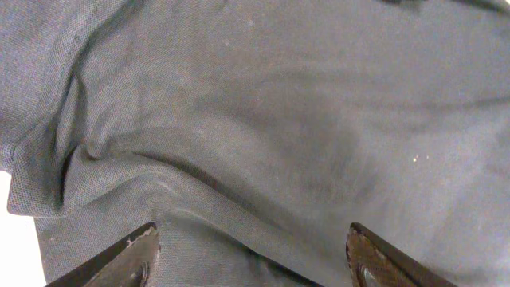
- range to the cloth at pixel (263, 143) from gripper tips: 109 mm.
